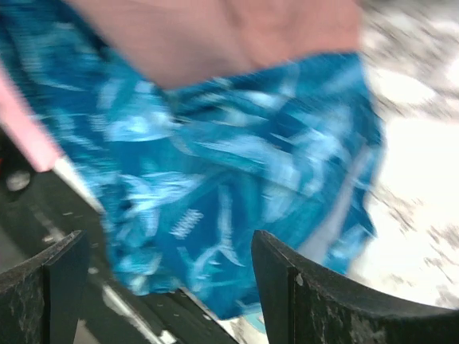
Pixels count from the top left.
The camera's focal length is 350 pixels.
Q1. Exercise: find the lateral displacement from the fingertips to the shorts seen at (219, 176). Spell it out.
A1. Right by three centimetres

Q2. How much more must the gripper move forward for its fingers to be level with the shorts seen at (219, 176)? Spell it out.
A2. Nine centimetres

